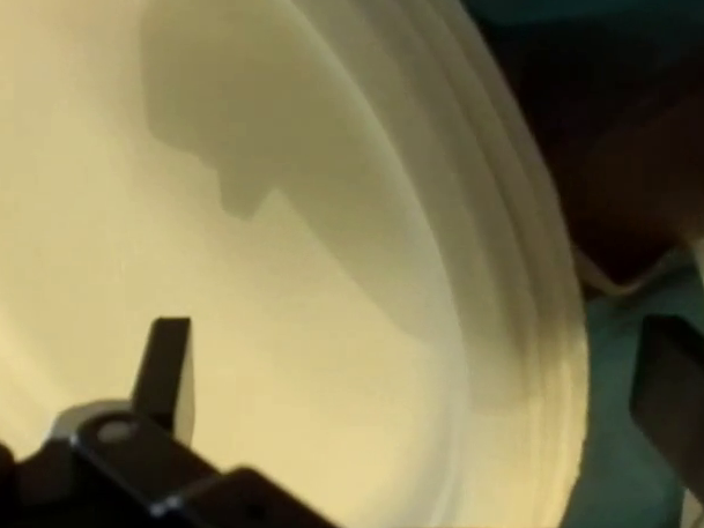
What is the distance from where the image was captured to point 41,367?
0.30 metres

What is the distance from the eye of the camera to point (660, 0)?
0.486 ft

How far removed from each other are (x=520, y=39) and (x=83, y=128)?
134 mm

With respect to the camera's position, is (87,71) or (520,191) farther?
(87,71)

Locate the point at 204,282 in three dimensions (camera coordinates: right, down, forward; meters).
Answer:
(-0.042, 0.005, 0.239)

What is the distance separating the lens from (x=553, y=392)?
0.17 m

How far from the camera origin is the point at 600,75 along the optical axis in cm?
15.8

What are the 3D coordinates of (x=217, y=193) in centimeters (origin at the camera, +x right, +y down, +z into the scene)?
(-3.5, -1.8, 21.9)

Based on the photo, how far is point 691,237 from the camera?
0.20 metres

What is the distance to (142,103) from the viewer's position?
21.7cm

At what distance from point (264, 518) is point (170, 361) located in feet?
0.17

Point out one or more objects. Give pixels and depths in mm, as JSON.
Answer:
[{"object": "plates", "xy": [68, 158], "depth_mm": 247}]

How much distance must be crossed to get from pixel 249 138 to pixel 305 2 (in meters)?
0.06

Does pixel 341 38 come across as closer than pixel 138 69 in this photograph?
Yes

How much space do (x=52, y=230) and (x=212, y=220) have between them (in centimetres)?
7.3

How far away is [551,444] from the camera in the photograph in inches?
6.68

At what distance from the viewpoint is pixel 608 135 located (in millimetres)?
168

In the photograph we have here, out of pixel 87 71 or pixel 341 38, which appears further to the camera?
pixel 87 71
